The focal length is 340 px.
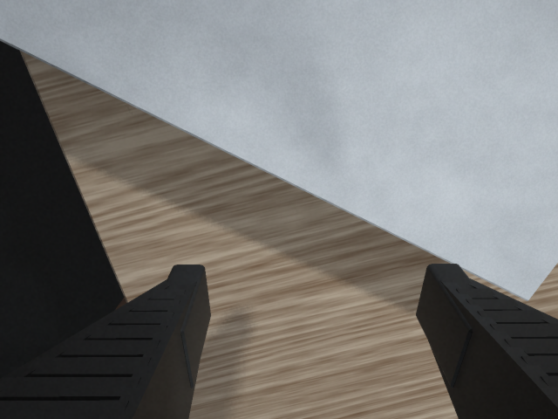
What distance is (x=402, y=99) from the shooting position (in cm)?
12.7

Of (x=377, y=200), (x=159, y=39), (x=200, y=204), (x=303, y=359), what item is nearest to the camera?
(x=159, y=39)

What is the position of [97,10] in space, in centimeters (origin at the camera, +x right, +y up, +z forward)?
(-6.1, 6.6, 11.4)

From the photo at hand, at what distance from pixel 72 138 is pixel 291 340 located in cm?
16.5

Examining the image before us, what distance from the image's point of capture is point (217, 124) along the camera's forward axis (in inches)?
4.95

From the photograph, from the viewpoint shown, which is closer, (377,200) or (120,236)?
(377,200)

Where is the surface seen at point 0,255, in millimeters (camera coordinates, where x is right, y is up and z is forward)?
(-445, -73, 546)

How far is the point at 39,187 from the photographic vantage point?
67.3 centimetres

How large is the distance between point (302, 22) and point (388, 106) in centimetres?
4.3

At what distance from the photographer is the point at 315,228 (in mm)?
190

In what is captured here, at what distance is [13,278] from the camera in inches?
22.03

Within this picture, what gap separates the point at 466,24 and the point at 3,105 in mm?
779

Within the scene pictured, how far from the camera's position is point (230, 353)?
21.1 centimetres

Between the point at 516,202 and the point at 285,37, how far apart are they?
113mm

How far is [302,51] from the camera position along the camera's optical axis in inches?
4.73

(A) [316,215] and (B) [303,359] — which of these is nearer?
(A) [316,215]

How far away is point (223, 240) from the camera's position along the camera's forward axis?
0.190m

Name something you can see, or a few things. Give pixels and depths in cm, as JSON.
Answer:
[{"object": "box", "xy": [349, 105], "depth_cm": 12.6}]
